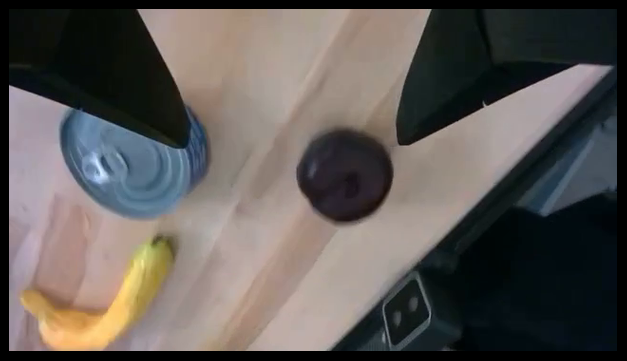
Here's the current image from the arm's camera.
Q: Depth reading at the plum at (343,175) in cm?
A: 16.4 cm
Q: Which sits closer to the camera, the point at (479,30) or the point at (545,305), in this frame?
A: The point at (479,30)
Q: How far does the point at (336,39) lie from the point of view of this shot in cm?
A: 18.1 cm
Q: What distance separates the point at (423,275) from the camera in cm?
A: 22.2 cm
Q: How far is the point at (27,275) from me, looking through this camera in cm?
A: 29.1 cm
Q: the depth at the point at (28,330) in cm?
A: 32.6 cm
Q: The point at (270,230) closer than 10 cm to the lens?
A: Nope
